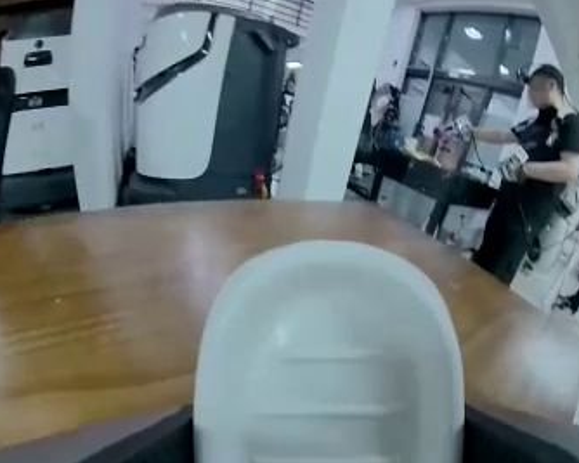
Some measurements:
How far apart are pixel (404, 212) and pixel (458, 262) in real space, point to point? 912 mm
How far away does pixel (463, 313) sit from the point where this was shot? 307 mm
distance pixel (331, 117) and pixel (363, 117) 155 mm
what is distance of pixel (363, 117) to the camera 1057 mm
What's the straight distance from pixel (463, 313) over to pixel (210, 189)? 1225 mm
